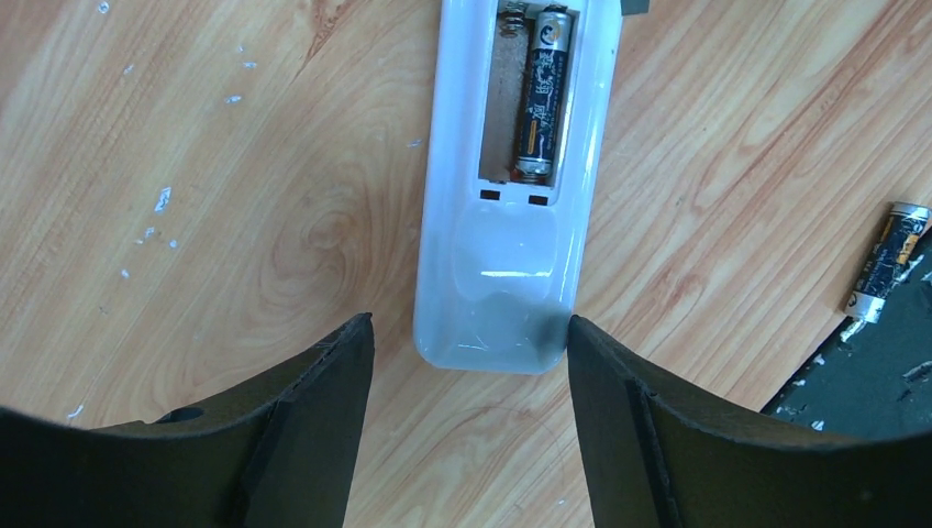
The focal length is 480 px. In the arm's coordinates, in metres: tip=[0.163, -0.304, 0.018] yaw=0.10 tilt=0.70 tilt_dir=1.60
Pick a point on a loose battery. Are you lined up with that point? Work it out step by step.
Loose battery: at (888, 262)
Going straight down, the gripper lands at: (470, 324)
Error right in the image: about 0.146 m
Error up in the image: about 0.019 m
Image right, in the arm's axes = (cos(yaw), sin(yaw)) = (cos(0.10), sin(0.10)) = (0.995, 0.100)
Image up, in the arm's axes = (-sin(yaw), cos(yaw)) = (-0.100, 0.995)
Move = error right * image right + error up * image up = 0.146 * (0.995, 0.100) + 0.019 * (-0.100, 0.995) = (0.143, 0.034) m
Goal = tip + move = (0.163, -0.304) + (0.143, 0.034) = (0.306, -0.270) m
Distance to move = sqrt(0.143^2 + 0.034^2) = 0.147 m
Lined up (within 0.02 m)? 0.147 >= 0.02, so no
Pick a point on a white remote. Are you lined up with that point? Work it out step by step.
White remote: at (506, 275)
Going straight down, the gripper lands at: (470, 324)
Error right in the image: about 0.011 m
Error up in the image: about 0.016 m
Image right, in the arm's axes = (cos(yaw), sin(yaw)) = (cos(0.10), sin(0.10)) = (0.995, 0.100)
Image up, in the arm's axes = (-sin(yaw), cos(yaw)) = (-0.100, 0.995)
Move = error right * image right + error up * image up = 0.011 * (0.995, 0.100) + 0.016 * (-0.100, 0.995) = (0.009, 0.017) m
Goal = tip + move = (0.163, -0.304) + (0.009, 0.017) = (0.172, -0.287) m
Distance to move = sqrt(0.009^2 + 0.017^2) = 0.019 m
Lined up (within 0.02 m)? 0.019 < 0.02, so yes
